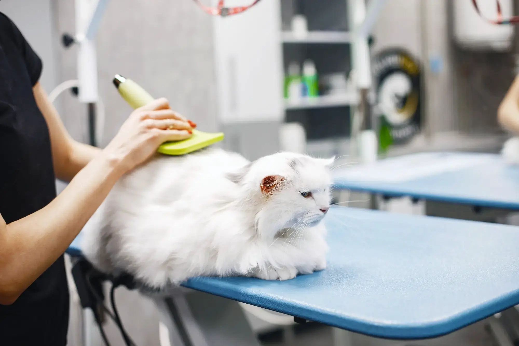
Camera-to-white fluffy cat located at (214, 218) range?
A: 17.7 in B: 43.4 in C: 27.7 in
B

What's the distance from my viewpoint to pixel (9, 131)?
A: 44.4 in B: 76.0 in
A

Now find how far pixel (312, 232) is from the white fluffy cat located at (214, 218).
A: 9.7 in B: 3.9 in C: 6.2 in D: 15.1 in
C

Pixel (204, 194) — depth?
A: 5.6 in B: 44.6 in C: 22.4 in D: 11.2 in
B

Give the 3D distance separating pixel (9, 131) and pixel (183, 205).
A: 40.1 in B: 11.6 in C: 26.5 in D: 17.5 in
B

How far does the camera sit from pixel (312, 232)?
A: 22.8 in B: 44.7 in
B

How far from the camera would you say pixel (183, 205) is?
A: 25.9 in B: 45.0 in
B

